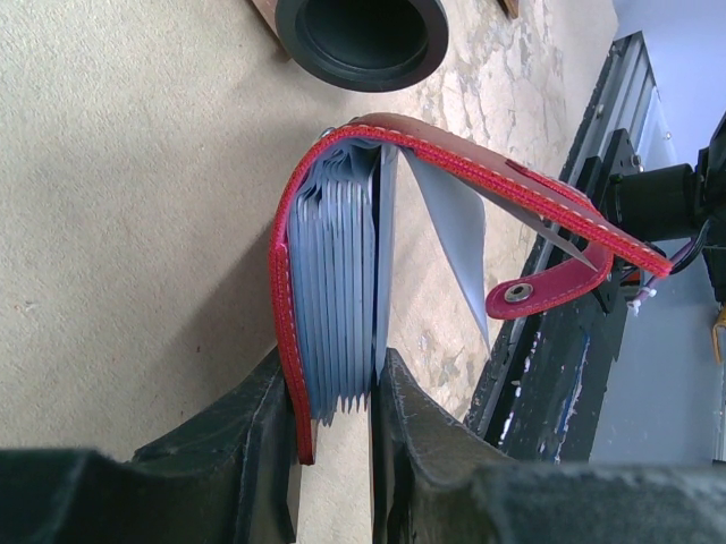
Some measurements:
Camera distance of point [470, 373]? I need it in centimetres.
Approx. 26.8 cm.
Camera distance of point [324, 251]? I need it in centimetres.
Approx. 10.7 cm.
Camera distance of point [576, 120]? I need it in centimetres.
Approx. 42.7 cm.
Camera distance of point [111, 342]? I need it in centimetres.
Approx. 13.6 cm.
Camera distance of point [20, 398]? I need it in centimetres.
Approx. 12.0 cm.
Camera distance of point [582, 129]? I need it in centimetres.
Approx. 43.5 cm.
